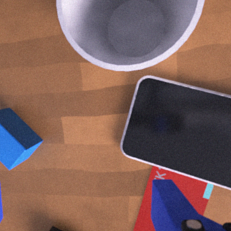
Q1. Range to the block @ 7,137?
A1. Around 8.2 inches

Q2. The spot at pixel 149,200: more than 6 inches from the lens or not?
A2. Yes

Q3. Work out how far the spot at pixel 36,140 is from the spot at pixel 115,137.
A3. Around 3.0 inches

